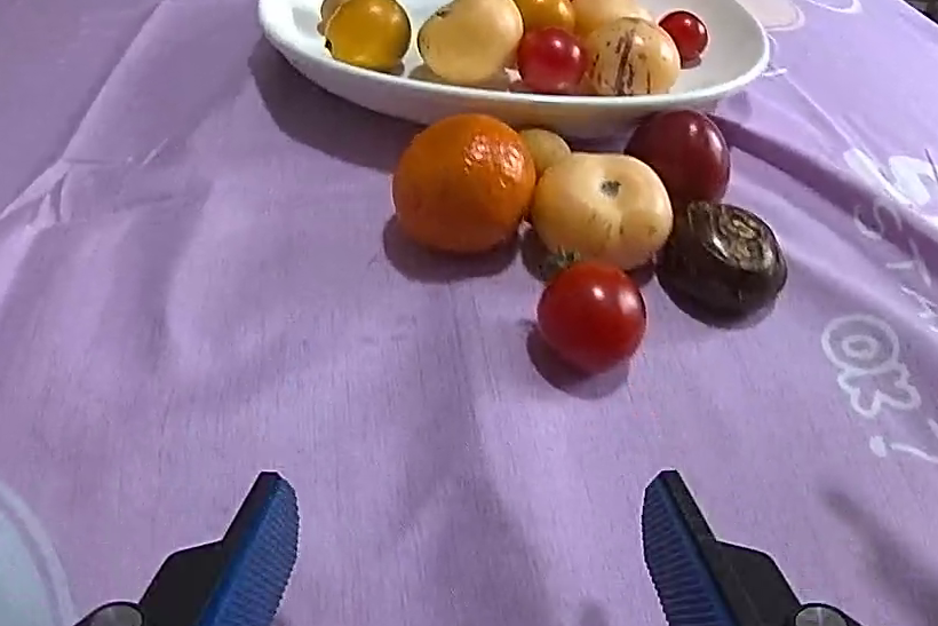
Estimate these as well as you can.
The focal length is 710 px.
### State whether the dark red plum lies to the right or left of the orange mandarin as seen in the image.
Right.

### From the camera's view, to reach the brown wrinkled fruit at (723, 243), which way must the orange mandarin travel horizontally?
Right.

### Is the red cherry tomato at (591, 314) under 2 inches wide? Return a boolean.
True

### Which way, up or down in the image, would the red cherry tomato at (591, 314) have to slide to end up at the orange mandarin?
Up.

